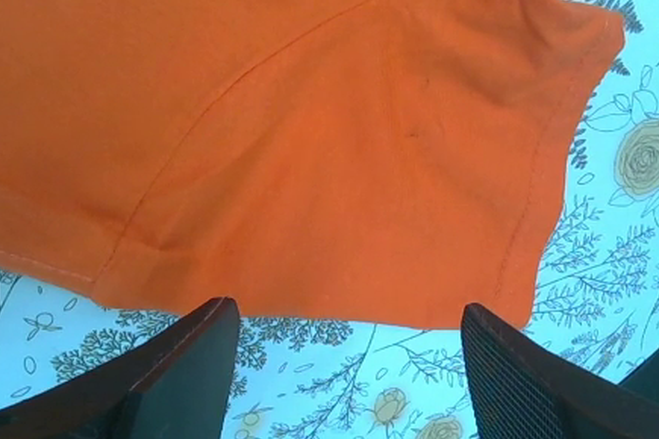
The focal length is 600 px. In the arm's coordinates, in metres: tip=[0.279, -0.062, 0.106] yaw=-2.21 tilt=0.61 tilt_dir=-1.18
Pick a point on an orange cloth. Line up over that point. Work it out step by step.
Orange cloth: at (293, 93)
Going straight down, the gripper lands at: (267, 210)
Gap right in the image: about 0.011 m
Gap up in the image: about 0.043 m
Image right, in the arm's axes = (cos(yaw), sin(yaw)) = (cos(-2.21), sin(-2.21)) = (-0.597, -0.803)
Image up, in the arm's axes = (-sin(yaw), cos(yaw)) = (0.803, -0.597)
Move = gap right * image right + gap up * image up = 0.011 * (-0.597, -0.803) + 0.043 * (0.803, -0.597) = (0.028, -0.035) m
Target = tip + move = (0.279, -0.062) + (0.028, -0.035) = (0.307, -0.097) m
Distance to move = sqrt(0.028^2 + (-0.035)^2) = 0.045 m
Already lined up (within 0.02 m)? 0.045 >= 0.02, so no
